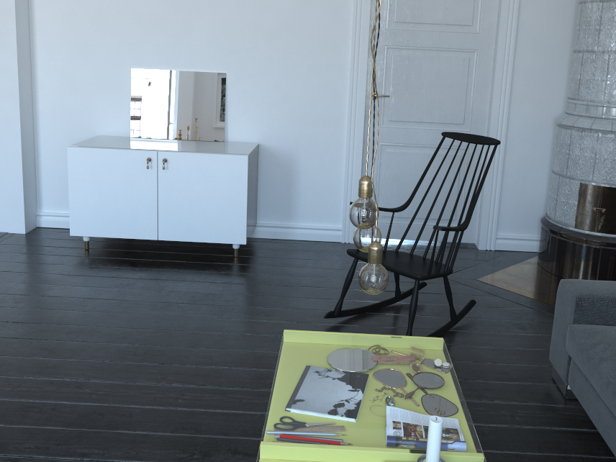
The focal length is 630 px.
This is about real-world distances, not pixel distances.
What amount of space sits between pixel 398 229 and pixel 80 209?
2.30m

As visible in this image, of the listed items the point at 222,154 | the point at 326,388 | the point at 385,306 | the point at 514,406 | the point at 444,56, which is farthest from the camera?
the point at 326,388

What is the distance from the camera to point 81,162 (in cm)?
424

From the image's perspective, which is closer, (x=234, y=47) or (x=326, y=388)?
(x=234, y=47)

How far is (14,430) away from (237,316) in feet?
4.20

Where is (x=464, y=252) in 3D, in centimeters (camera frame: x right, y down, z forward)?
(117, 16, 475)

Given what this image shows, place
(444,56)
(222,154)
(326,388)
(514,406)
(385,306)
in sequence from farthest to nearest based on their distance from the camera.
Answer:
(326,388)
(444,56)
(222,154)
(385,306)
(514,406)

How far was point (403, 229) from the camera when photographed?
489cm

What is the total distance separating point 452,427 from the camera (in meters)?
10.7

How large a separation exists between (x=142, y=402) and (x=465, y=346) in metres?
1.59

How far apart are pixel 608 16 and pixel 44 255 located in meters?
3.97

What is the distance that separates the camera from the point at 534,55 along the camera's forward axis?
4415mm

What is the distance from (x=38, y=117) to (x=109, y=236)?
1161 millimetres

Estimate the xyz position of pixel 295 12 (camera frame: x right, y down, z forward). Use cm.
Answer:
(-9, -156, 442)

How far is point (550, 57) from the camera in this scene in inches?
174

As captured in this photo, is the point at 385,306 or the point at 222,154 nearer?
the point at 385,306

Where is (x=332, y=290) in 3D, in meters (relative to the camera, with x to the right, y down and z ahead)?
(0.15, 0.36, 3.92)

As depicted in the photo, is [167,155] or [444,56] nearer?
[167,155]

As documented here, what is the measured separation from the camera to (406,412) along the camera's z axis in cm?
1055

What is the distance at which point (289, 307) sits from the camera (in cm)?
365

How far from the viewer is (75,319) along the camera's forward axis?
3407 millimetres

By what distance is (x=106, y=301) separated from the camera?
3651 mm

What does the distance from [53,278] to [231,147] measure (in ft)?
15.0
